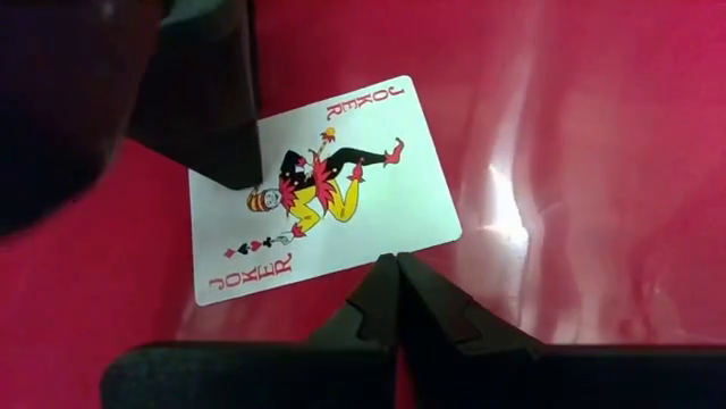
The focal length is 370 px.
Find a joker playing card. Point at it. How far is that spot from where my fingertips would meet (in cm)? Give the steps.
Where the fingertips would meet: pixel (399, 272), depth ≈ 11.0 cm
Joker playing card: pixel (374, 210), depth ≈ 11.5 cm
Forward = object depth − fingertip depth = 11.5 − 11.0 = 0.5 cm
Right of the fingertips ≈ -0.7 cm
Down from the fingertips ≈ -1.8 cm
Distance = √(forward² + right² + down²) = √(0.5² + (-0.7)² + (-1.8)²) = 2.0 cm
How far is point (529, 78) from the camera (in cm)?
12.0
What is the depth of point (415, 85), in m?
0.126
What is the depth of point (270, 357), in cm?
3.5
